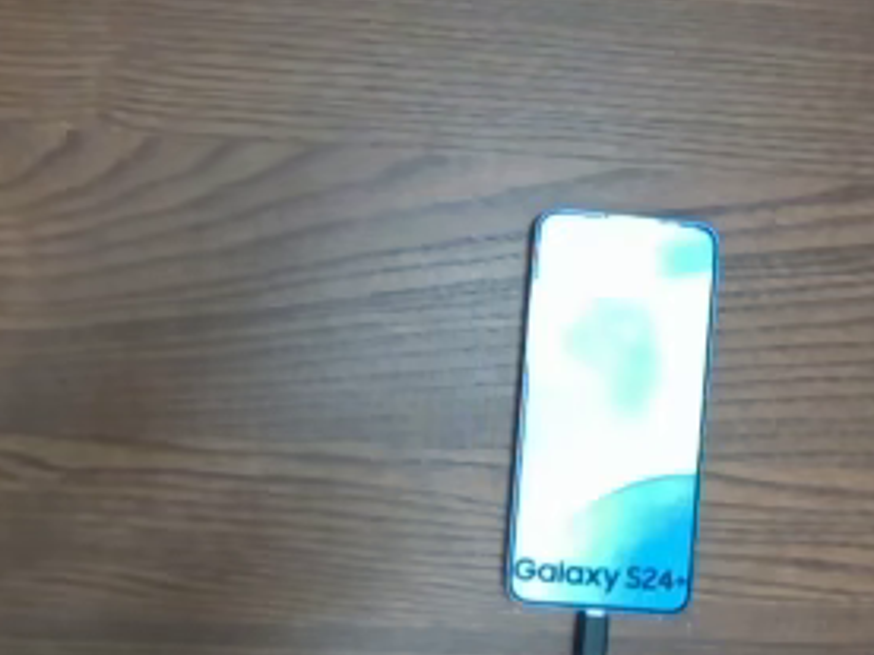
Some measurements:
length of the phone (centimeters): 15.8
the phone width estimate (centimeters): 7.5
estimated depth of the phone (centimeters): 41.3
